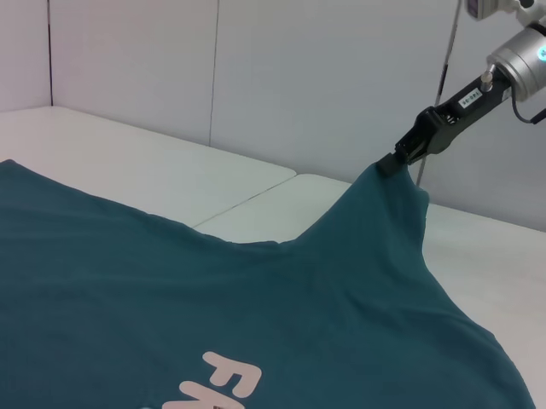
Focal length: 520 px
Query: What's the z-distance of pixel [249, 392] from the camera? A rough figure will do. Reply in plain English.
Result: In this image, the depth of pixel [249, 392] is roughly 14 inches.
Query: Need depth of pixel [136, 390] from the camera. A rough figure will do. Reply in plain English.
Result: Pixel [136, 390] lies at roughly 14 inches from the camera.
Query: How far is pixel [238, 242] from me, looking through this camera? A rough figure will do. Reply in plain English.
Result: Looking through the camera, pixel [238, 242] is about 23 inches away.
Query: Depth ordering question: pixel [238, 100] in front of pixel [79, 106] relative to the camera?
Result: Yep.
